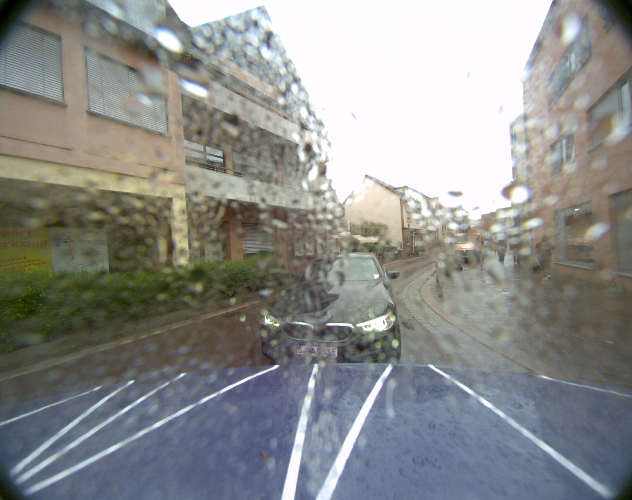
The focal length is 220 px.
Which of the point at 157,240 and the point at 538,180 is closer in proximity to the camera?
the point at 157,240

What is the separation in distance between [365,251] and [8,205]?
64.9 feet

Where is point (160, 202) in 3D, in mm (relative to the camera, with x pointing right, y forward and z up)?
(-4479, 6332, 1415)

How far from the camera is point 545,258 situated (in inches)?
318

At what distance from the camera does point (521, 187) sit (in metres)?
15.5

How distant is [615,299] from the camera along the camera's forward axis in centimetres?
597

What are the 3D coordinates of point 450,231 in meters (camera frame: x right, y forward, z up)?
(27.65, 46.01, 4.40)

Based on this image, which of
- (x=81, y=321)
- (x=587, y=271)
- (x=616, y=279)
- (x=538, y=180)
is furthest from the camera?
(x=538, y=180)

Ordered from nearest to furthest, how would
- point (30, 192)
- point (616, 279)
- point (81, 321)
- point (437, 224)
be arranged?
point (81, 321), point (30, 192), point (616, 279), point (437, 224)

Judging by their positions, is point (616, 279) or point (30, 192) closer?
point (30, 192)

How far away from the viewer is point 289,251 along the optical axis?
1320 centimetres

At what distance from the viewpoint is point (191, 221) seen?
9245 mm

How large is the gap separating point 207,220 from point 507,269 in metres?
17.5

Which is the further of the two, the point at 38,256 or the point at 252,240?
the point at 252,240

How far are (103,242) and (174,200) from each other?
3284mm

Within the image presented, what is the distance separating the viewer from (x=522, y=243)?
44.3ft

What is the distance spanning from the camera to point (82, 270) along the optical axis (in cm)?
697

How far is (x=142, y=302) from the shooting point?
4756 mm

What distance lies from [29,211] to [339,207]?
2880 cm

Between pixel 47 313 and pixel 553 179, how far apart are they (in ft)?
53.2

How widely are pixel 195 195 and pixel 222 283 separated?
368cm

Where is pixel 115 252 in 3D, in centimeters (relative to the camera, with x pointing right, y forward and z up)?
(-748, 823, 0)

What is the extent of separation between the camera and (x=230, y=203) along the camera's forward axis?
30.4 feet
